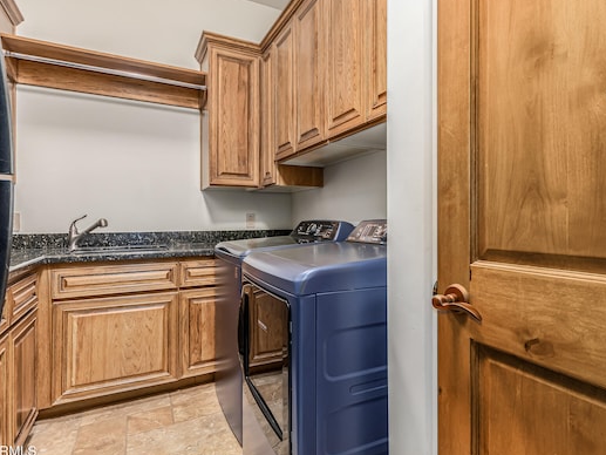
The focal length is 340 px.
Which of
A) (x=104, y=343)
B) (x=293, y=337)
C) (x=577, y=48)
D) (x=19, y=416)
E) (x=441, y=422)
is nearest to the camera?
(x=577, y=48)

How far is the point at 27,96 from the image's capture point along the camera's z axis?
245cm

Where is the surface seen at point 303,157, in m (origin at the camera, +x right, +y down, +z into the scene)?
(0.01, -0.48, 2.31)

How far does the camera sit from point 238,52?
102 inches

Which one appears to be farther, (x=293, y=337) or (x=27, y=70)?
(x=27, y=70)

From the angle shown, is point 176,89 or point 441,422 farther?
point 176,89

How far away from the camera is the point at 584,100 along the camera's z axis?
52 centimetres

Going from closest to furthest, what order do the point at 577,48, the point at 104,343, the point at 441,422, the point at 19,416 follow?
the point at 577,48, the point at 441,422, the point at 19,416, the point at 104,343

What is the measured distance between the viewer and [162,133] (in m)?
2.82

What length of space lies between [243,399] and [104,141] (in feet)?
7.06

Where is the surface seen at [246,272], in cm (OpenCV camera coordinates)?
(-24, 19, 149)

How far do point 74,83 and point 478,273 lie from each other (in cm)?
294

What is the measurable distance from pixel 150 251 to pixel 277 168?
104 cm

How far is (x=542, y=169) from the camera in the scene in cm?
59

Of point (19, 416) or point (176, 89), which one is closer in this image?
point (19, 416)

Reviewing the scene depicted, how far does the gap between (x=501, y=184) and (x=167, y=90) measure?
109 inches

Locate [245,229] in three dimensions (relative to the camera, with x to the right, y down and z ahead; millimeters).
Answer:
(-508, 15, 3116)

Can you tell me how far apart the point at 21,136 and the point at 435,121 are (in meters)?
2.77

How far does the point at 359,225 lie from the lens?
78.3 inches

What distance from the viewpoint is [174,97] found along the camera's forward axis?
9.23 ft

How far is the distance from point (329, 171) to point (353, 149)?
0.55 m

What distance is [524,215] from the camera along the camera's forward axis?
624 mm

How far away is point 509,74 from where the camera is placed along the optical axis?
64 centimetres
